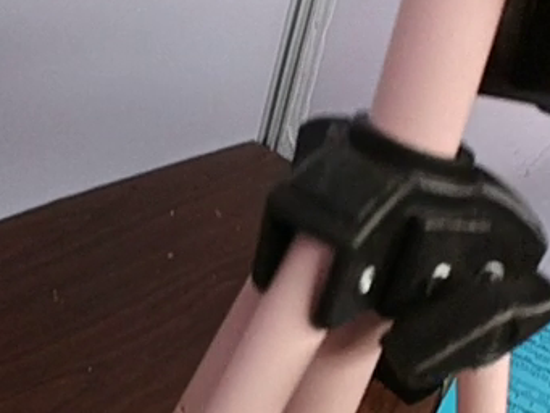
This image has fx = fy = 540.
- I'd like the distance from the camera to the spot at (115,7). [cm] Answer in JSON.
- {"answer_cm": 57.1}
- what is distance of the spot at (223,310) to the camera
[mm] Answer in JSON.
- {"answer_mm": 520}
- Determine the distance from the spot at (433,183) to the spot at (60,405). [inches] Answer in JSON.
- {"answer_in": 15.1}
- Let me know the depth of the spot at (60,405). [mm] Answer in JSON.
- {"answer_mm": 379}
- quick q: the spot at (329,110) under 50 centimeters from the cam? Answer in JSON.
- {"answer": false}
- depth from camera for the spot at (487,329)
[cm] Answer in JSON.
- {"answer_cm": 8.0}
